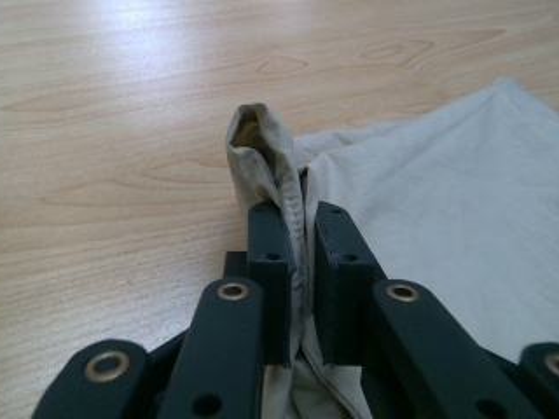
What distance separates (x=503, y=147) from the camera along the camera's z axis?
0.547ft

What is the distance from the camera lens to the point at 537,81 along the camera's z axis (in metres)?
0.256

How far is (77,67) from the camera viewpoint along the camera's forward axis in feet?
0.615

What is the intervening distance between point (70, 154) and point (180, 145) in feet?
0.153

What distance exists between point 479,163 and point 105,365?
0.152m

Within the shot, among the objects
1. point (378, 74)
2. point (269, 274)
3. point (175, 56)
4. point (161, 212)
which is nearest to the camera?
point (269, 274)

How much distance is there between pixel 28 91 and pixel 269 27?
0.468 ft

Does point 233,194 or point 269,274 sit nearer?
point 269,274

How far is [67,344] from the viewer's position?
0.385 feet

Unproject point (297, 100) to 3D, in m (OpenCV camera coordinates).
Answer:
(0.010, -0.058, 0.203)

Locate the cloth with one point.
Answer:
(268, 164)

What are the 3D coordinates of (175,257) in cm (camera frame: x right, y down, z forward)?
(-3.9, 1.8, 14.1)

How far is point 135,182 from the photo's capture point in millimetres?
156

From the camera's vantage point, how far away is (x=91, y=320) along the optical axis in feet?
0.403

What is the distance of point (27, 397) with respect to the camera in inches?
4.23

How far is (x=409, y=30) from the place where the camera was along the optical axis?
0.264m

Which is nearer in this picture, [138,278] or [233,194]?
[138,278]

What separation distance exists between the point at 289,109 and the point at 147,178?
8.3 cm
